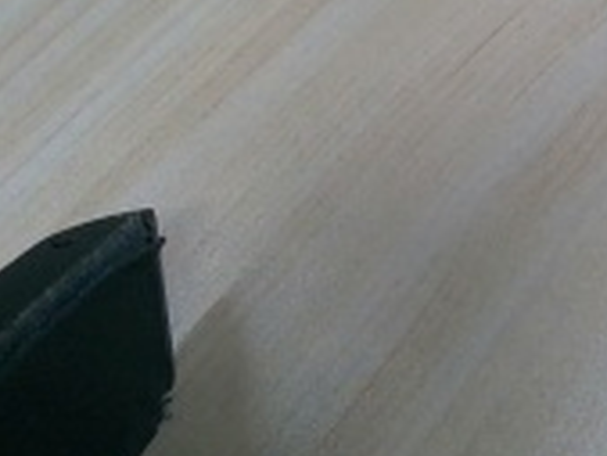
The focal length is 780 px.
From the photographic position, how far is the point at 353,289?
0.109 meters

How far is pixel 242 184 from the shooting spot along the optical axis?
119 millimetres

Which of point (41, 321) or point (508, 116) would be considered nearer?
point (41, 321)

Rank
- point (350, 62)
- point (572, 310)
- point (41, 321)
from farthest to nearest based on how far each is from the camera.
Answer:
point (350, 62), point (572, 310), point (41, 321)

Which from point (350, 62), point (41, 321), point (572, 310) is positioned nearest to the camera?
point (41, 321)

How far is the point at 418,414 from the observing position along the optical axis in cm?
10.1

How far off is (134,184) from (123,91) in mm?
17

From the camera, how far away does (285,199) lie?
117mm

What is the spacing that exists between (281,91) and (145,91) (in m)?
0.021

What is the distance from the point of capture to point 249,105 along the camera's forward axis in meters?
0.124

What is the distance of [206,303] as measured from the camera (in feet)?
0.369

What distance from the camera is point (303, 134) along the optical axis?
0.120 meters

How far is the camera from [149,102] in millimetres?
127

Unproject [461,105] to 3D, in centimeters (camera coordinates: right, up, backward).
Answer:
(2.4, 1.9, -11.8)

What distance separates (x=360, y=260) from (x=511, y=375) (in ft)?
0.086

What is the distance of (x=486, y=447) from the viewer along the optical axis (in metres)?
0.097

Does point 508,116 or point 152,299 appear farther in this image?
point 508,116

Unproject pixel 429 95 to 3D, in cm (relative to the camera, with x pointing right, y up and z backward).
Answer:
(2.0, 2.1, -11.9)

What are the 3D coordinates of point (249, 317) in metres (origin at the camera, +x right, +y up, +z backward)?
(-0.007, -0.012, -0.110)

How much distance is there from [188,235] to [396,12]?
4.9 cm

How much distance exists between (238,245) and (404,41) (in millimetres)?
42
